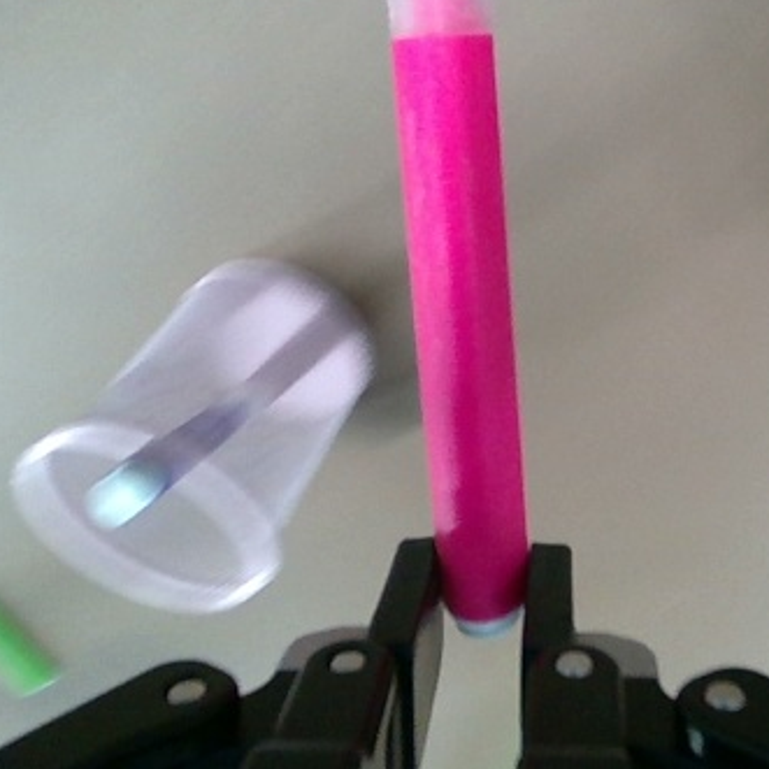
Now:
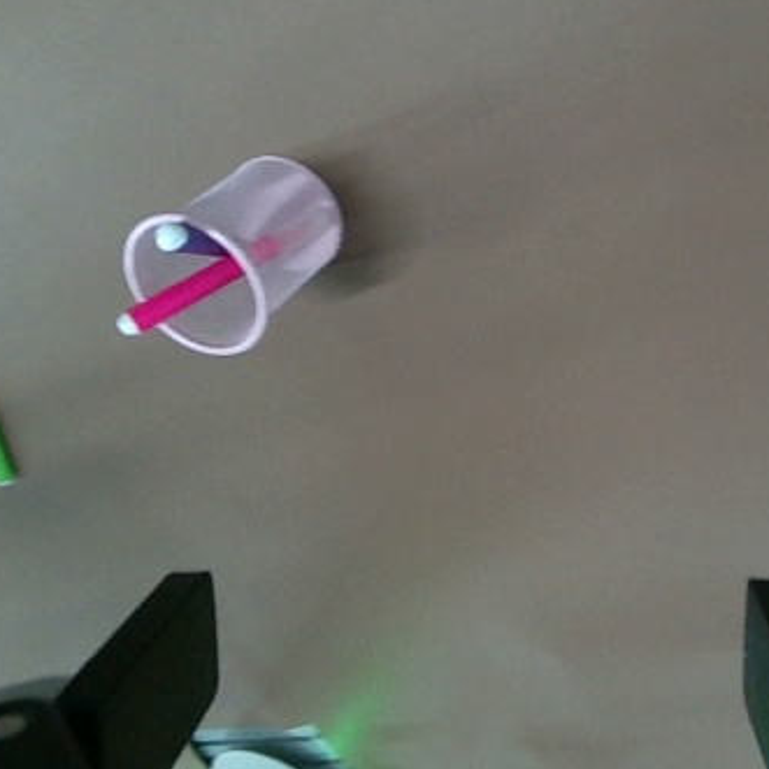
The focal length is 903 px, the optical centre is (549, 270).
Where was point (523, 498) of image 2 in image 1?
[713, 652]
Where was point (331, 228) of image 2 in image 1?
[350, 356]
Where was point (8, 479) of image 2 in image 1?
[39, 684]
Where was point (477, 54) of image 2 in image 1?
[526, 37]
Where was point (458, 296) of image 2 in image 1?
[568, 413]
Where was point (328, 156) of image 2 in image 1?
[322, 244]
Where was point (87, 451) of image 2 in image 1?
[121, 644]
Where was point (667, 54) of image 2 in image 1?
out of view
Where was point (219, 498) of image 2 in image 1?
hidden
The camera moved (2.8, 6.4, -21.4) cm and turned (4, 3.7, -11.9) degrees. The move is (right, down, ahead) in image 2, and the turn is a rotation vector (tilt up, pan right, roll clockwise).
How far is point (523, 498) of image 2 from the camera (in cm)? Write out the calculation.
Same point in image 1: (713, 652)
Lens distortion: small
Corrected for the turn = (713, 652) rotated by (-4, -3.7, 11.9) degrees = (568, 746)
Shift in y = 746 − 498 = 248 px
Pixels from centre = 746 − 270 = 476 px
Depth = (focal length × move down − pixels from centre × move ahead) ÷ shift = (903 × 6.4 − 476 × (-21.4)) ÷ 248 = (5779.2 − (-10186.4)) ÷ 248 = 15965.6 ÷ 248 = 64.4 cm
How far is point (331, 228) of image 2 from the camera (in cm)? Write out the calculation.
Same point in image 1: (350, 356)
Lens distortion: small
Corrected for the turn = (350, 356) rotated by (-4, -3.7, 11.9) degrees = (266, 371)
Shift in y = 371 − 228 = 143 px
Pixels from centre = 371 − 270 = 101 px
Depth = (focal length × move down − pixels from centre × move ahead) ÷ shift = (903 × 6.4 − 101 × (-21.4)) ÷ 143 = (5779.2 − (-2161.4)) ÷ 143 = 7940.6 ÷ 143 = 55.5 cm
